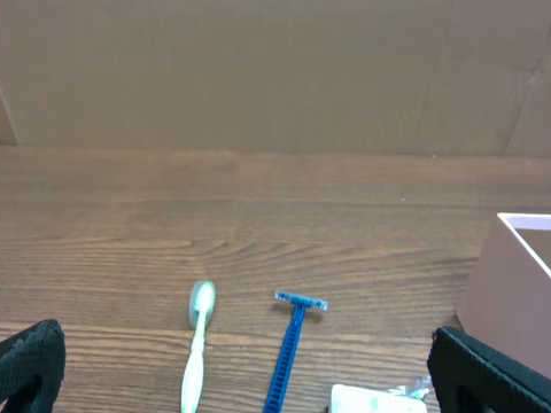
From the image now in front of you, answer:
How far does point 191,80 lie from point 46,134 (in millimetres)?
268

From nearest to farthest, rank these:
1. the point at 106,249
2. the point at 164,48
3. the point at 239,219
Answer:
the point at 106,249, the point at 239,219, the point at 164,48

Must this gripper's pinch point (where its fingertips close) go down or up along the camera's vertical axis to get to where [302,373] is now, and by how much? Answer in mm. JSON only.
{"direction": "down", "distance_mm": 88}

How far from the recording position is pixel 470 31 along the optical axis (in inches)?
20.78

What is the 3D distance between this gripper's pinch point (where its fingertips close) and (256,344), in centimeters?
20.9

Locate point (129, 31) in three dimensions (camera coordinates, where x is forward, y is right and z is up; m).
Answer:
(0.515, -0.208, 0.249)

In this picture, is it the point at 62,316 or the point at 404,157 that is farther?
the point at 404,157

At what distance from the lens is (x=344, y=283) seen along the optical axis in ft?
1.162

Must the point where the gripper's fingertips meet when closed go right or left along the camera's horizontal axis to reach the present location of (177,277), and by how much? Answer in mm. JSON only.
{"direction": "left", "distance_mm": 86}

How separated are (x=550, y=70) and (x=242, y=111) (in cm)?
44.7

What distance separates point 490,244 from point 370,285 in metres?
0.108

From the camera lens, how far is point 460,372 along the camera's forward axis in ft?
0.279

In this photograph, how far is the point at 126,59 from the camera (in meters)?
0.534

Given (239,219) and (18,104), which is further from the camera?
(18,104)

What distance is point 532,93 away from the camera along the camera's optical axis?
0.574 m

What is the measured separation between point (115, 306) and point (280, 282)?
0.149 metres

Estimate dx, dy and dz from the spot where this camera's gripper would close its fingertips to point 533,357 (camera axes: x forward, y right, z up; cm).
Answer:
(13.4, 16.0, -5.5)

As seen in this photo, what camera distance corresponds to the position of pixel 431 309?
33.3 cm

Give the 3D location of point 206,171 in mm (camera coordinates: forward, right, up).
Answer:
(545, -103, 52)

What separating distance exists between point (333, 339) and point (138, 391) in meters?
0.151

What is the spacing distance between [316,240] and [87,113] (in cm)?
42.5

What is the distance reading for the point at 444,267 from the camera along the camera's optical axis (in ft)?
1.250

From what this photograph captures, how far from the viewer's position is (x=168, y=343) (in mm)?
286

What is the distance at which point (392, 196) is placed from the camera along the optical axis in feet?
1.642

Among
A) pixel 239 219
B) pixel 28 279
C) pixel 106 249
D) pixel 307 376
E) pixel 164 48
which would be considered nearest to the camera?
pixel 307 376

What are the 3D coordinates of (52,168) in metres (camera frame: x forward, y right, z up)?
(0.536, -0.335, 0.058)
